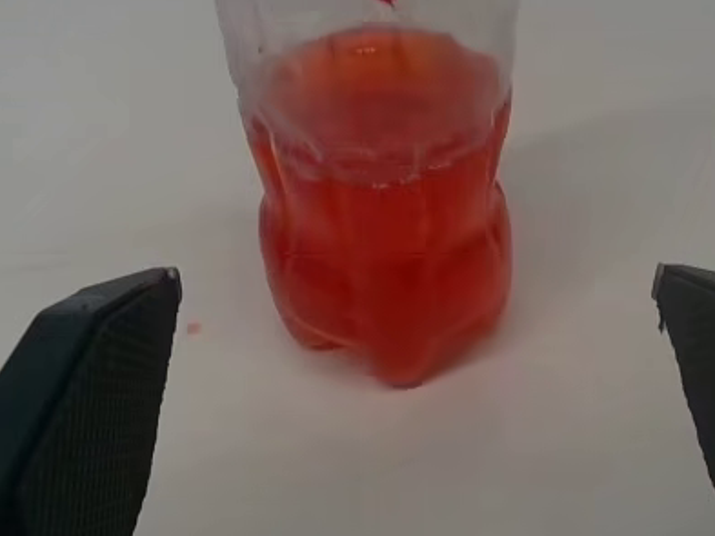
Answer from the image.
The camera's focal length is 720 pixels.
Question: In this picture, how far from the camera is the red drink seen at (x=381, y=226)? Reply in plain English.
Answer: Close to 15.3 cm.

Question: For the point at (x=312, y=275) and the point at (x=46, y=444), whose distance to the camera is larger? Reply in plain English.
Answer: My answer is the point at (x=312, y=275).

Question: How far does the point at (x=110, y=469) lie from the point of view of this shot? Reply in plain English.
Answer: 7.6 cm from the camera.

